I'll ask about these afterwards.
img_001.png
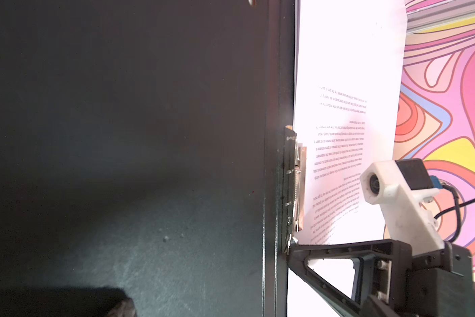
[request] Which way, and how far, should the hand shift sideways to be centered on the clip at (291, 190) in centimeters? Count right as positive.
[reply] 4.2
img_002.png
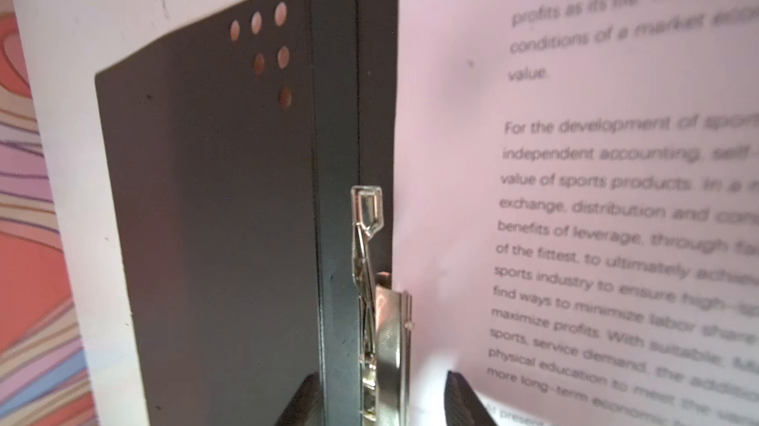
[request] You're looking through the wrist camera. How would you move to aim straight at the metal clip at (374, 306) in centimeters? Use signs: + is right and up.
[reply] -0.1, 0.5
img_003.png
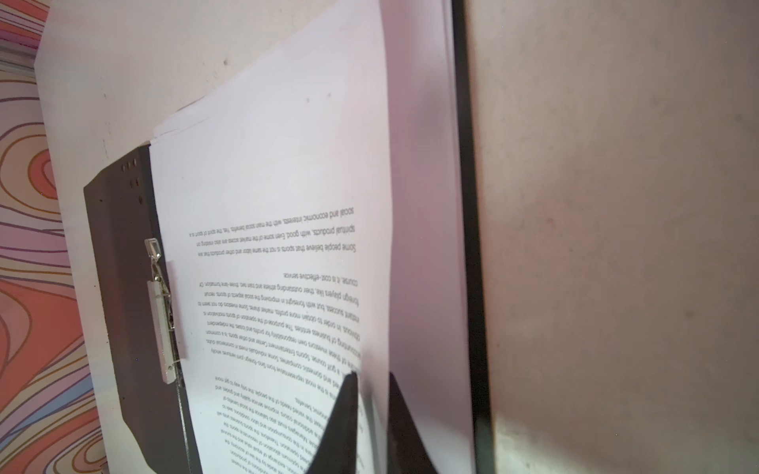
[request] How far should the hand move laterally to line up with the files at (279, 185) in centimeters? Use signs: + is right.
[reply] -4.0
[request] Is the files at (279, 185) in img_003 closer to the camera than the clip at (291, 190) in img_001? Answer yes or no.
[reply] Yes.
